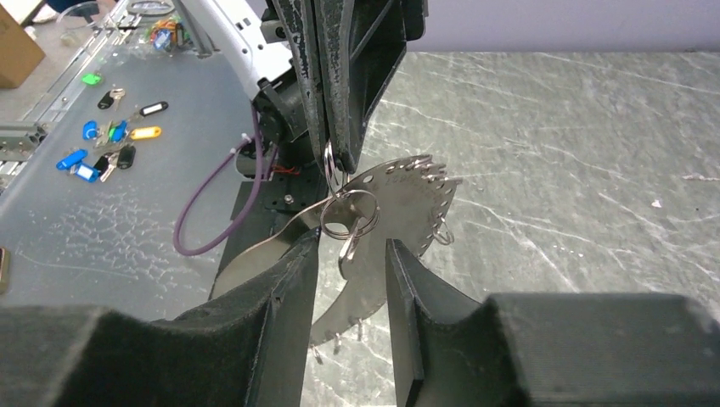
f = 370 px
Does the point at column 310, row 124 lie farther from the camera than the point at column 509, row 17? no
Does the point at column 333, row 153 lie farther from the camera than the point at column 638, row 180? no
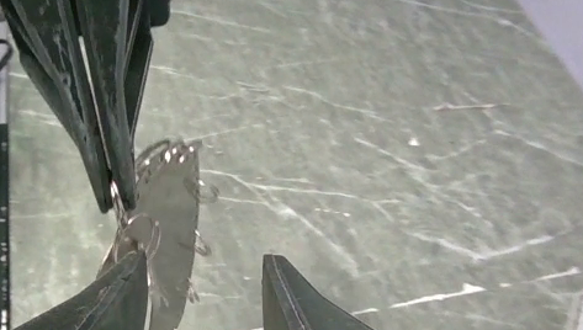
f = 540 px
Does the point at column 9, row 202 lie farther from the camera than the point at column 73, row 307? yes
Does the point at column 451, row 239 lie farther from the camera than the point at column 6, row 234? yes
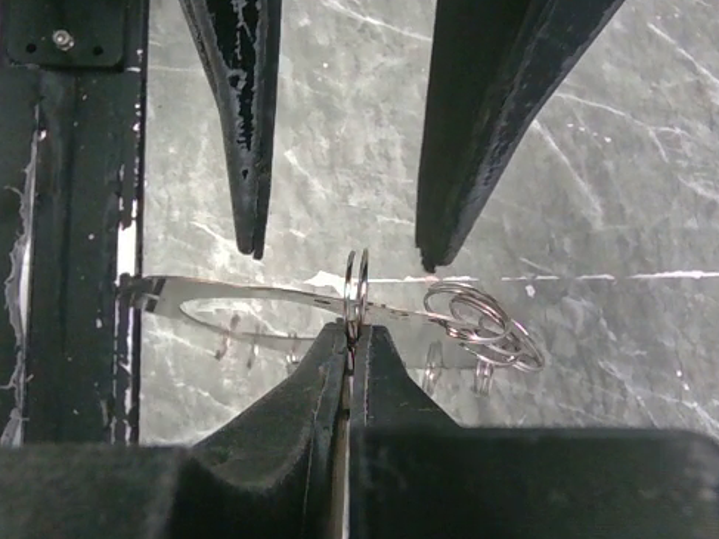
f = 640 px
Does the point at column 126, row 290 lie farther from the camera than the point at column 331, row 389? yes
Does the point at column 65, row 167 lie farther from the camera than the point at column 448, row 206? yes
